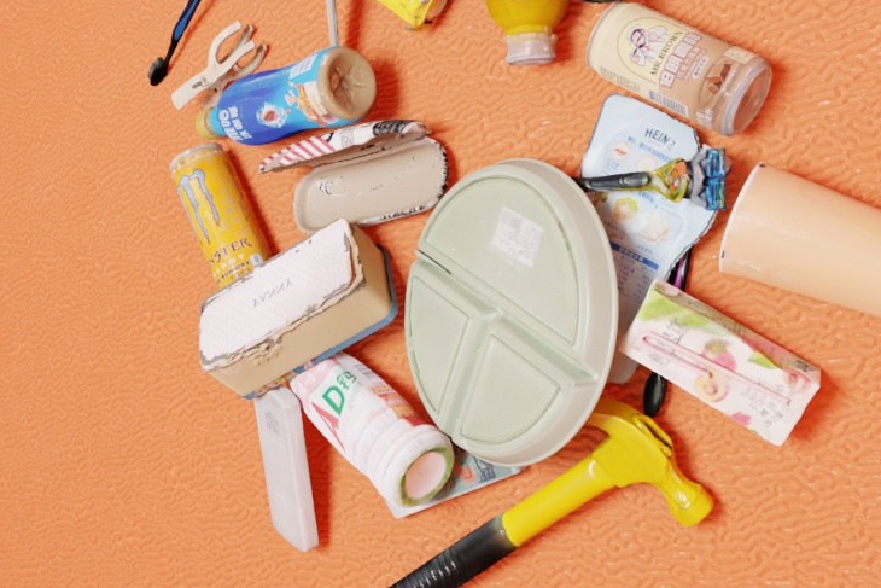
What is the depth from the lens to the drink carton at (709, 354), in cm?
74.3
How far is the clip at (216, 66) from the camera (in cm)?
104.0
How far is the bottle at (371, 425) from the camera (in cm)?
91.8
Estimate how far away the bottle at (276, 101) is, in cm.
97.2
